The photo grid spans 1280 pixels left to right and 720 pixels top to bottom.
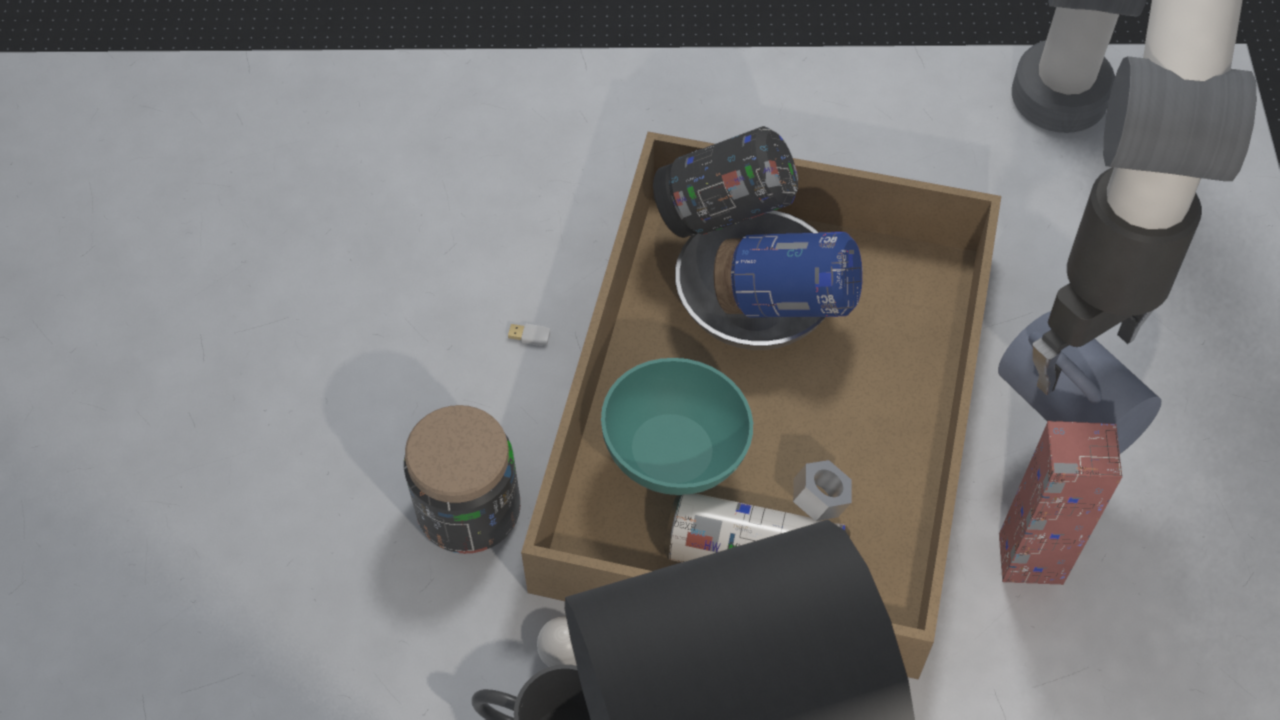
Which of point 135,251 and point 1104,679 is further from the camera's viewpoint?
point 135,251

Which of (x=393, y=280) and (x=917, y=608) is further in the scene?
(x=393, y=280)

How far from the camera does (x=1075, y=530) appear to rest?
1.153m

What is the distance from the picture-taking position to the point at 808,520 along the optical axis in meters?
1.209

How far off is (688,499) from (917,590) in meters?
0.189

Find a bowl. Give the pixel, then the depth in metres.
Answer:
(676,425), 1.268 metres

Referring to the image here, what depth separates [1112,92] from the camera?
0.999 m

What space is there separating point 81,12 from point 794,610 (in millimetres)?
2475

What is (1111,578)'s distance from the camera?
4.060 ft

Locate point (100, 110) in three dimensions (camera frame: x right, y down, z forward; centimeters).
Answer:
(-49.5, -22.9, 148.2)

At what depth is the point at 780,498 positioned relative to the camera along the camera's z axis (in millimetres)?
1271

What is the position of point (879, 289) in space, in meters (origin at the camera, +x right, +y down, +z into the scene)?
(0.203, -0.060, 1.372)

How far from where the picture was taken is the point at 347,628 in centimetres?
121.9

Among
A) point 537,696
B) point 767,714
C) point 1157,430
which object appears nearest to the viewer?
point 767,714

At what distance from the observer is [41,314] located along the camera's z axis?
4.485ft

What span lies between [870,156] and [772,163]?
0.682ft

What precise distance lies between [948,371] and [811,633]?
785mm

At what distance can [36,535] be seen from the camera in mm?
1261

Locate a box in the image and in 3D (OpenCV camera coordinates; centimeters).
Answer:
(1059, 501), at (28.9, 9.8, 111.5)
